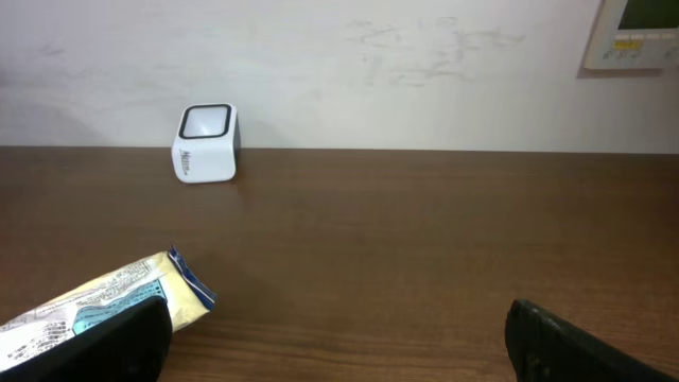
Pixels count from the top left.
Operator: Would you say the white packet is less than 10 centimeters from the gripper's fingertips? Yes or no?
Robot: No.
